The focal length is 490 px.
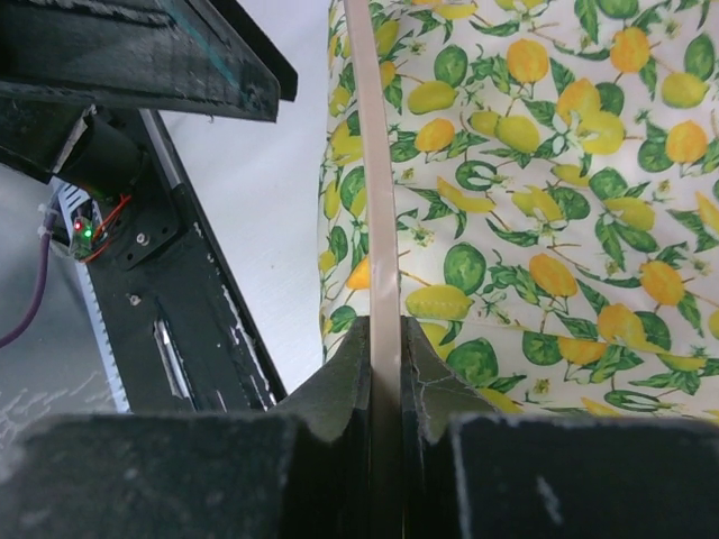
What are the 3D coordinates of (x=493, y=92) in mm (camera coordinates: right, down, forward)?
(69, -90, 243)

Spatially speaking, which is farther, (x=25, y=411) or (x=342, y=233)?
(x=25, y=411)

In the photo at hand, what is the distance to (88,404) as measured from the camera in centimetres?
41.4

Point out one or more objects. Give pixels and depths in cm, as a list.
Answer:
- thin beige bar (373, 202): 11.9 cm
- skirt (592, 225): 22.4 cm

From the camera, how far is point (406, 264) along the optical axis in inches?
7.83

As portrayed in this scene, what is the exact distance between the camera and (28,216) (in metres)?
0.52

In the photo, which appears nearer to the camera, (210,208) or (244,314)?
(244,314)

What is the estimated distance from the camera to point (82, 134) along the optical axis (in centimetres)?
40.1

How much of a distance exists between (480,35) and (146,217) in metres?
0.33

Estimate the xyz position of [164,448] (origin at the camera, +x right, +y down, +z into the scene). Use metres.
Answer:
(-0.013, 0.012, 0.034)

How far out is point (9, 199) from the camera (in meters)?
0.54

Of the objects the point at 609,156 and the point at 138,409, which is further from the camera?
the point at 138,409

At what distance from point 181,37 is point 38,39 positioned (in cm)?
3.6

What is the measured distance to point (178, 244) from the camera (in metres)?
0.43

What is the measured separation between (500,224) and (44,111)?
335 millimetres

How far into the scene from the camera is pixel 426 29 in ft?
0.83

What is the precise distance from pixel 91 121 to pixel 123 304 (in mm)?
154

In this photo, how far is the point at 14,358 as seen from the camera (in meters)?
0.46
